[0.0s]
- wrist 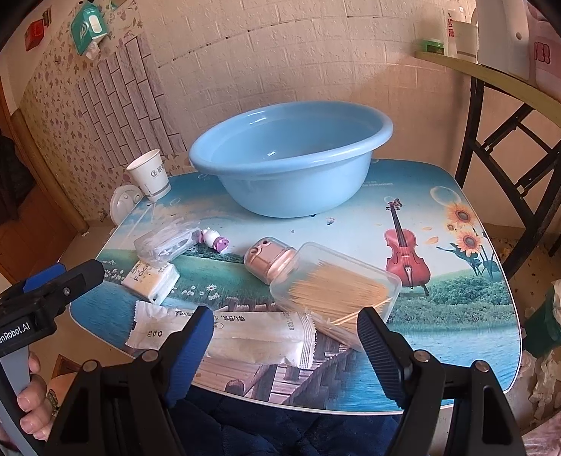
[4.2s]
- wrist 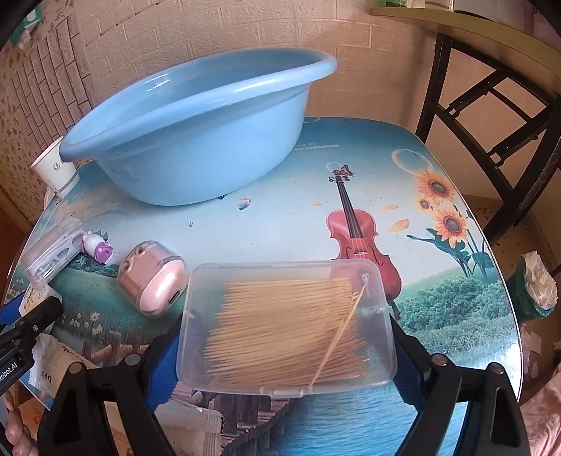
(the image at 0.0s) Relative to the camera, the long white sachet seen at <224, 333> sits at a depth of 7 in.
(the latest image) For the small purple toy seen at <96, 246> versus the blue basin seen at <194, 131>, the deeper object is the small purple toy.
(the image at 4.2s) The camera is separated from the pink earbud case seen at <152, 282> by 4 in.
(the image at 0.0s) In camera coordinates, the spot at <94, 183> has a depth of 48 in.
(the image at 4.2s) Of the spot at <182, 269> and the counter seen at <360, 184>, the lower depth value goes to the spot at <182, 269>.
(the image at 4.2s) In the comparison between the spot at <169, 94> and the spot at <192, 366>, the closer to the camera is the spot at <192, 366>.
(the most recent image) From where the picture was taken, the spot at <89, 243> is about 6 in away.
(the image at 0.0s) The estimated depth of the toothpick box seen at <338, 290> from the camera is 7 in.
